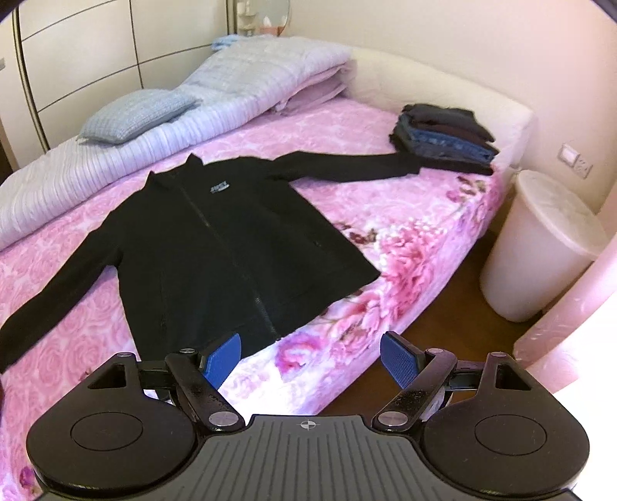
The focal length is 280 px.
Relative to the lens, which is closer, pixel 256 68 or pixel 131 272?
pixel 131 272

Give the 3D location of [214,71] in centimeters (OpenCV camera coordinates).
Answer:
(-33.5, -74.9, 85.4)

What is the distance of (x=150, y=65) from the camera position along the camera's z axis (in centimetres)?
104.8

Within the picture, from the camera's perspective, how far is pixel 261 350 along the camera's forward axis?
0.384 m

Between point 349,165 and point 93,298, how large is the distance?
1.987ft

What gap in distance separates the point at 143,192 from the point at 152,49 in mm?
1102

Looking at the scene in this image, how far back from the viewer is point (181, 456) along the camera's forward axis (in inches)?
1.72

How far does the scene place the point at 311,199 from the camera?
0.572 meters

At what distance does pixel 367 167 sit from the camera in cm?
62.5

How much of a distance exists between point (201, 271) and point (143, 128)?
502 mm

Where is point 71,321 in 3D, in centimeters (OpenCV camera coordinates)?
(-41.1, 9.4, 37.8)

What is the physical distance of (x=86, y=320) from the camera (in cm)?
38.5

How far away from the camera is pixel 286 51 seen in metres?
0.765

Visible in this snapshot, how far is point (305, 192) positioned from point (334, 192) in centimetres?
5.9

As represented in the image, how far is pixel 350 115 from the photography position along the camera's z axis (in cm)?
84.9

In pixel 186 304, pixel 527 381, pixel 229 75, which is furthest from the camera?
pixel 229 75

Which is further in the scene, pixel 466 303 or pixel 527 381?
pixel 466 303

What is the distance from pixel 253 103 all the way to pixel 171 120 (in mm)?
251

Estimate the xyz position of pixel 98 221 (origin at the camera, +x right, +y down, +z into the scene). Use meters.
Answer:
(-0.471, -0.109, 0.530)

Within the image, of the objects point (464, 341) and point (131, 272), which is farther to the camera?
point (464, 341)

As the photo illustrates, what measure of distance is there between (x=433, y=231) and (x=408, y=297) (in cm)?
14.3

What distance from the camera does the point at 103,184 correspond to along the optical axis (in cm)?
59.9

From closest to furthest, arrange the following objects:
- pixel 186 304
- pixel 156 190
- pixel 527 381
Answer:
pixel 527 381 → pixel 186 304 → pixel 156 190
